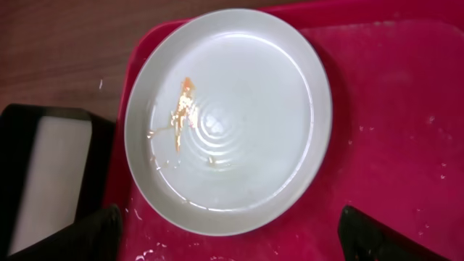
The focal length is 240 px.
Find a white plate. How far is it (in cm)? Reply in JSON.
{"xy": [220, 187], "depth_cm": 19.7}
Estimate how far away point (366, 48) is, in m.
0.170
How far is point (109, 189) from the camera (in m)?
0.229
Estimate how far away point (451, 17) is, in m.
0.151
